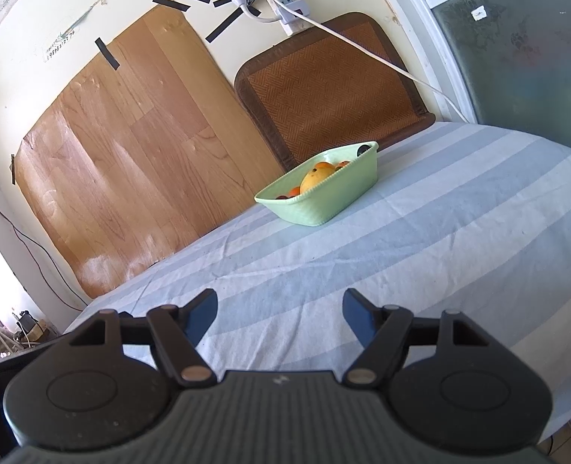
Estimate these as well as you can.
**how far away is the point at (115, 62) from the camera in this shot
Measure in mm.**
510 mm

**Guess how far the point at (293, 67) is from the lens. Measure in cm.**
53.1 cm

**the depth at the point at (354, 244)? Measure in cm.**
29.4 cm

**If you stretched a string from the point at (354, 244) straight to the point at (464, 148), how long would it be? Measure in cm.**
23.3 cm

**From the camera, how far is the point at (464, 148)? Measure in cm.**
33.5 cm

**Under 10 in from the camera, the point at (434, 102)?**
no

